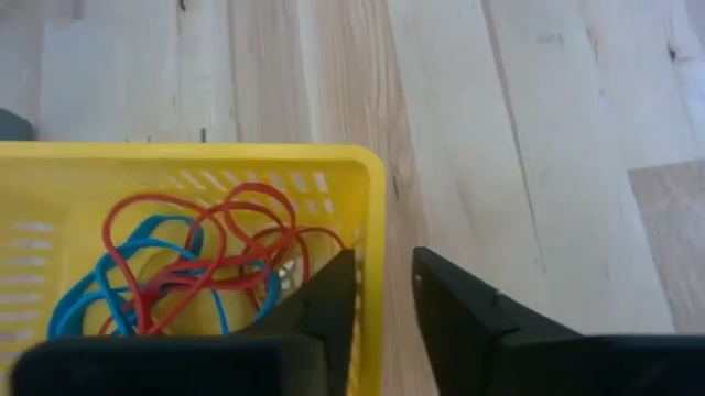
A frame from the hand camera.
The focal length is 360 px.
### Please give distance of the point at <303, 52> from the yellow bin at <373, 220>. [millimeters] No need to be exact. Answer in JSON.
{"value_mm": 109}

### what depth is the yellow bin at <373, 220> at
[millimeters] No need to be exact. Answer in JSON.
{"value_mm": 97}

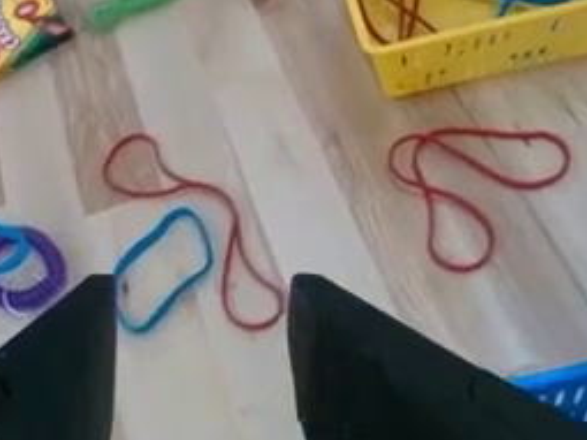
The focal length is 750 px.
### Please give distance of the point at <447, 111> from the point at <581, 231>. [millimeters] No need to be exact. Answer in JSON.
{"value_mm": 88}

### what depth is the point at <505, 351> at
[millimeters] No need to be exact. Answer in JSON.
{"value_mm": 358}

